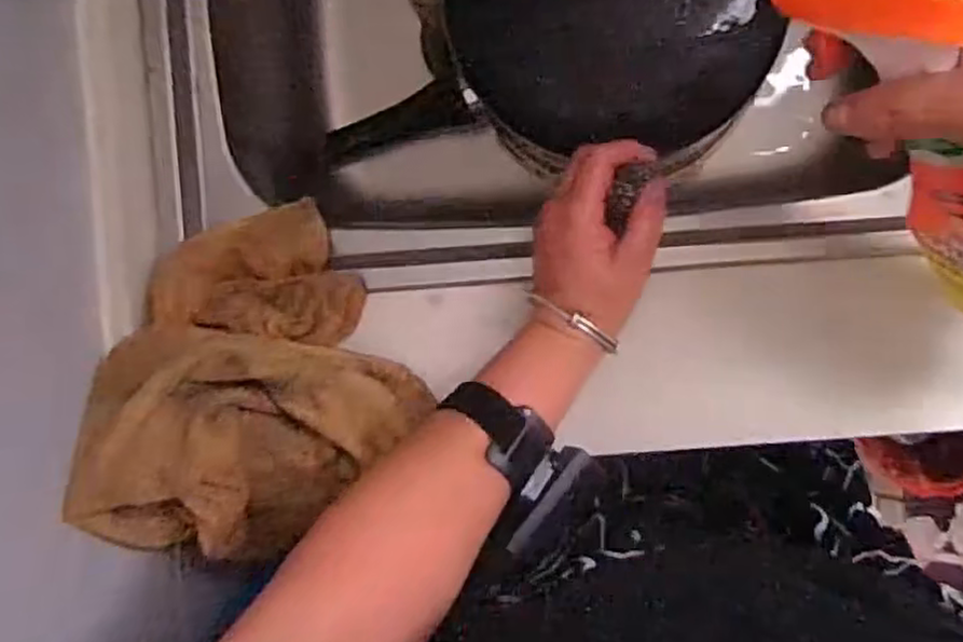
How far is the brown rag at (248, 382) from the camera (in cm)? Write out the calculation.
Endpoints: (88, 535), (354, 274)
Physical size ≈ 22.2 cm
Apparent size = √((354 − 88)² + (535 − 274)²) = 373 px
Focal length ≈ 740 px
Distance from the camera = focal length × physical size / apparent size = 740 × 22.2 / 373 = 44.0 cm
